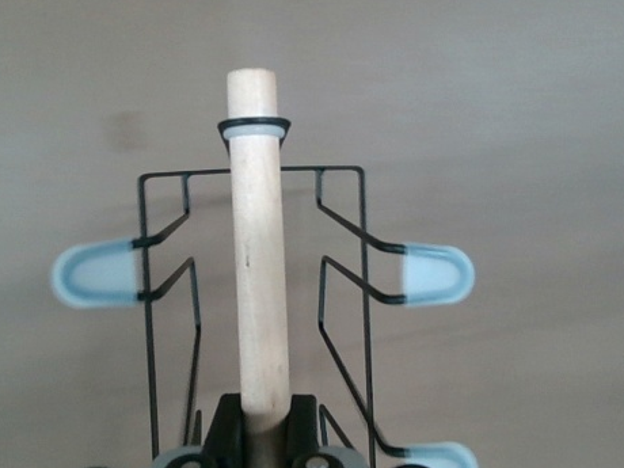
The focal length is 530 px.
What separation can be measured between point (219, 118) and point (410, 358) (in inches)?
9.87

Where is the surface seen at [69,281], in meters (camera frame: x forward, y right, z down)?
(0.162, -0.075, 0.015)

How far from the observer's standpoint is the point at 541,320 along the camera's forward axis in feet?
1.455

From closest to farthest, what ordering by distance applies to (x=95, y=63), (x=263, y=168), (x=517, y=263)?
(x=263, y=168) → (x=95, y=63) → (x=517, y=263)

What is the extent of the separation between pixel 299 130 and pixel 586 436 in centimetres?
35.7

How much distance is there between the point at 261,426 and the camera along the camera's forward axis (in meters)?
0.141

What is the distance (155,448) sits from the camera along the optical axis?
1.419ft

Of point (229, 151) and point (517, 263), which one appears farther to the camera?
point (517, 263)

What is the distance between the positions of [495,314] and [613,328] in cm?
10.3

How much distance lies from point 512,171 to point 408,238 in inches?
3.93

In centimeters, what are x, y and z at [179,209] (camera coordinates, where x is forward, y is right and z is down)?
(41.8, -10.6, -2.0)

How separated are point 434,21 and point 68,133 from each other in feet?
0.991

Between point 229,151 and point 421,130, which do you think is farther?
point 421,130

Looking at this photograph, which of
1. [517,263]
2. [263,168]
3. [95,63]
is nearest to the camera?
[263,168]

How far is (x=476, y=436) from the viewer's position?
0.451 m

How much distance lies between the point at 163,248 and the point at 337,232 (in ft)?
0.460

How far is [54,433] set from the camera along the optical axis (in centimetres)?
43.1

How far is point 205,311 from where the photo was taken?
1.403 feet

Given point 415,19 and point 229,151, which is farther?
point 415,19

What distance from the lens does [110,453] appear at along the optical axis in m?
0.435

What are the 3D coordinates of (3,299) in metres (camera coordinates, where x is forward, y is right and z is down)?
(0.417, -0.249, 0.052)

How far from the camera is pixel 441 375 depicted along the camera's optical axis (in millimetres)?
444

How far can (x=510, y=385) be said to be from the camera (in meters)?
0.448
